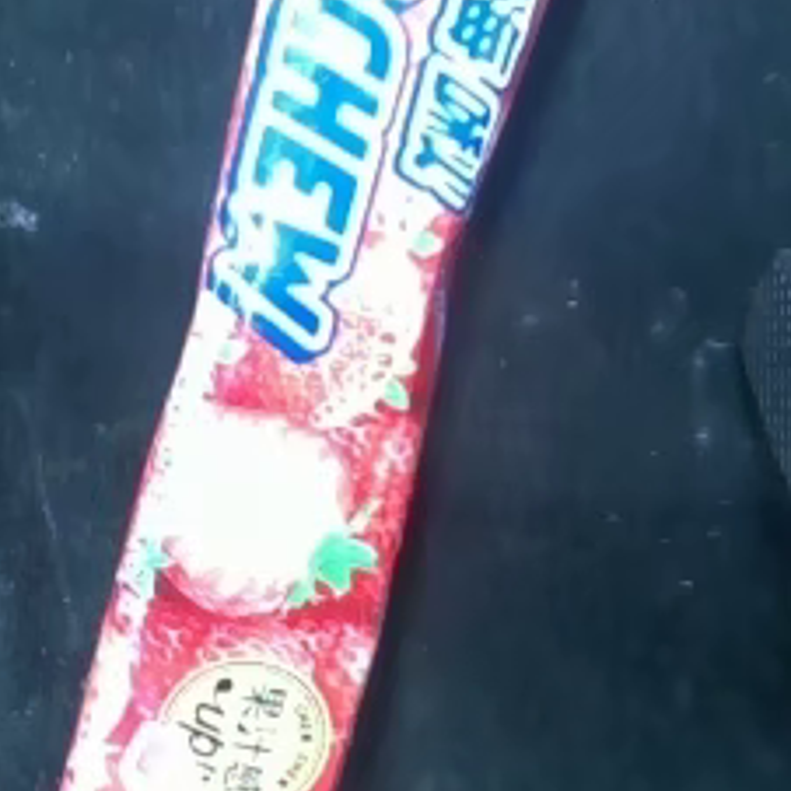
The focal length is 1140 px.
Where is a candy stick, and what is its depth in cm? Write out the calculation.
Location: (344, 299)
Edges: (203, 255), (444, 315)
Span in pixels = sqrt((444 - 203)**2 + (315 - 255)**2) = 248 px
True span ~ 2.6 cm
Depth = focal length * true span / span in pixels = 1140 * 2.6 / 248 = 12.0 cm
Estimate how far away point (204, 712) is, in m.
0.123
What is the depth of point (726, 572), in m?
0.136
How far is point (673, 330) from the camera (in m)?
0.133
